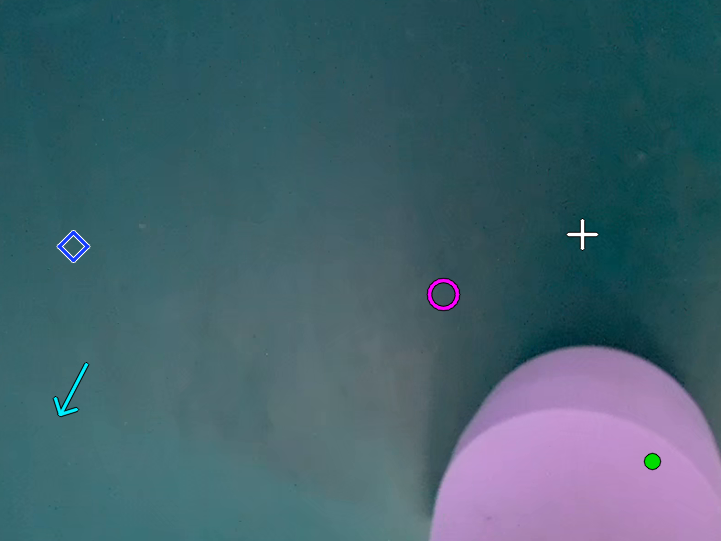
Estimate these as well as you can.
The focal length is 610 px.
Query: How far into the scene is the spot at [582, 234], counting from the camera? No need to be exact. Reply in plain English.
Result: The spot at [582, 234] is at a depth of 88 mm.
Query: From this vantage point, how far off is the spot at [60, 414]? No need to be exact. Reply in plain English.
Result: The spot at [60, 414] lies at roughly 146 mm from the camera.
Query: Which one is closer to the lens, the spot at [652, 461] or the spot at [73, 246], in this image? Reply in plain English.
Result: Of the spot at [652, 461] and the spot at [73, 246], the lower depth value goes to the spot at [652, 461].
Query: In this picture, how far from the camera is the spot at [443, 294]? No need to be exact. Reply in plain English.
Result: The camera depth at the spot at [443, 294] is 101 mm.
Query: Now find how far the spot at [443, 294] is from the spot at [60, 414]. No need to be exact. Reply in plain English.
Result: The actual distance between the spot at [60, 414] and the spot at [443, 294] is close to 87 mm.
